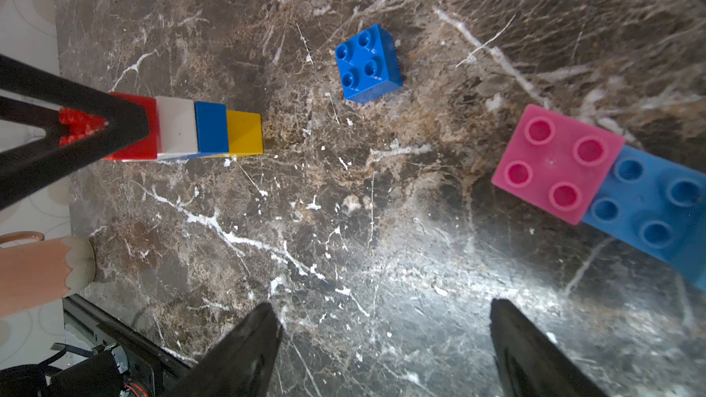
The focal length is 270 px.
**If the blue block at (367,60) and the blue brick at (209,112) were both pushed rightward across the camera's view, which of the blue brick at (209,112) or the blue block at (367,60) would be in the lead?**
the blue block

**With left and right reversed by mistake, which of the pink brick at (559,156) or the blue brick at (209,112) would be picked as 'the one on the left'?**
the pink brick

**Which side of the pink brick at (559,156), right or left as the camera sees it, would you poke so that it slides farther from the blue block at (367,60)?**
left

